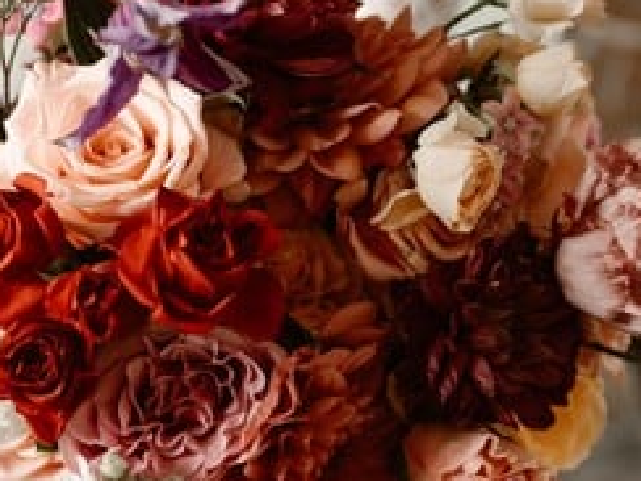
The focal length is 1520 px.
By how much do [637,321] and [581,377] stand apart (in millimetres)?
65

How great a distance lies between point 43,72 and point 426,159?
160 mm

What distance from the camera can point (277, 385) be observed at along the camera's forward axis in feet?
1.94

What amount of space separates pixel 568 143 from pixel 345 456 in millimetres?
166

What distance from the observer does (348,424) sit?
624 millimetres

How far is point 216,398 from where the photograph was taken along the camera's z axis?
1.95 ft

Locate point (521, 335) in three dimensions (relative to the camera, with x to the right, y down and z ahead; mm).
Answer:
(83, 39, 639)

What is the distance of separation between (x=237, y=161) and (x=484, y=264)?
4.3 inches

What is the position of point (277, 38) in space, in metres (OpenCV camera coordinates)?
(-0.02, -0.08, 0.60)

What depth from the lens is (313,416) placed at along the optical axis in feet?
1.99

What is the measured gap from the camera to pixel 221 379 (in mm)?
596

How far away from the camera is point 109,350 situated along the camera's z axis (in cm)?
60

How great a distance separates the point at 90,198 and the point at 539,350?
0.65ft

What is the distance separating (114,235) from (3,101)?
4.8 inches

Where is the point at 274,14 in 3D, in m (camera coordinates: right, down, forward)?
(-0.02, -0.09, 0.60)

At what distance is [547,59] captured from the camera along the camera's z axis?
0.67 meters

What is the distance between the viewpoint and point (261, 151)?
63 centimetres

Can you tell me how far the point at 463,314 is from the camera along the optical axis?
0.63 m
